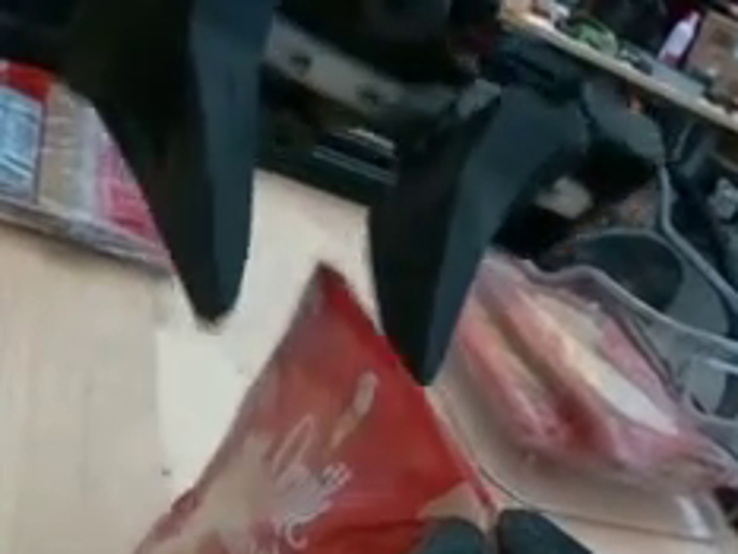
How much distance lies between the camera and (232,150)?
0.207m

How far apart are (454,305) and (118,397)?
0.178 meters

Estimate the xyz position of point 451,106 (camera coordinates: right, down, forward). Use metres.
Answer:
(0.021, -0.043, 0.265)

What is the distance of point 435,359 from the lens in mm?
216

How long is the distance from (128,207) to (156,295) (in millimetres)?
53

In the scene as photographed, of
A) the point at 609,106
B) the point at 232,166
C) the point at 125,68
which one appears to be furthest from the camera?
the point at 609,106

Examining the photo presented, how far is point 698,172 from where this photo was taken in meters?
3.633

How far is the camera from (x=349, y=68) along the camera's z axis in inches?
10.14

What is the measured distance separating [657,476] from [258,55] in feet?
0.997

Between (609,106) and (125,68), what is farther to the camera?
(609,106)

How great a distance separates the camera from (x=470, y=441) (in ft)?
1.451

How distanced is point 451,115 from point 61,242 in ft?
0.752

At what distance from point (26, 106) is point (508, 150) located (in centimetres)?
32.3

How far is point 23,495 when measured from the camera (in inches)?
11.80

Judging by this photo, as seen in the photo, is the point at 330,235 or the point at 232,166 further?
the point at 330,235

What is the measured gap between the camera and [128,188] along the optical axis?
1.576 feet

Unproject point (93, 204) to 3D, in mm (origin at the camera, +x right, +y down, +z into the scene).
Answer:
(-119, -31, 450)

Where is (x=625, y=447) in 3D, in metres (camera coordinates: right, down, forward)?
(0.109, 0.073, 0.431)

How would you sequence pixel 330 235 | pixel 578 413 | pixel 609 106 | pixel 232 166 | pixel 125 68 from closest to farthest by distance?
pixel 232 166 < pixel 125 68 < pixel 609 106 < pixel 578 413 < pixel 330 235

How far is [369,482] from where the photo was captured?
13.6 centimetres

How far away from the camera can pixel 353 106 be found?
0.872ft

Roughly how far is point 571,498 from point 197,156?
0.291 meters
